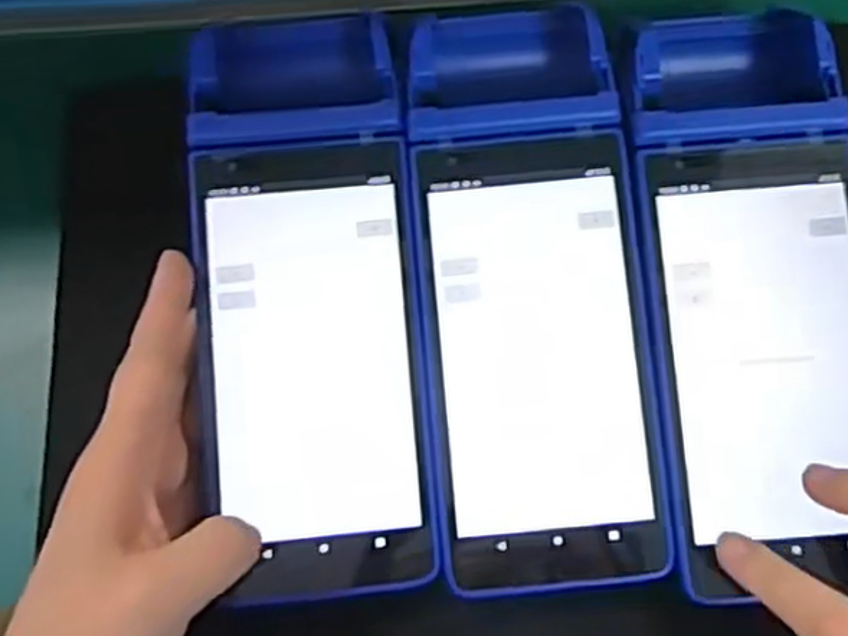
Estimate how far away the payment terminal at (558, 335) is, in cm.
34.3
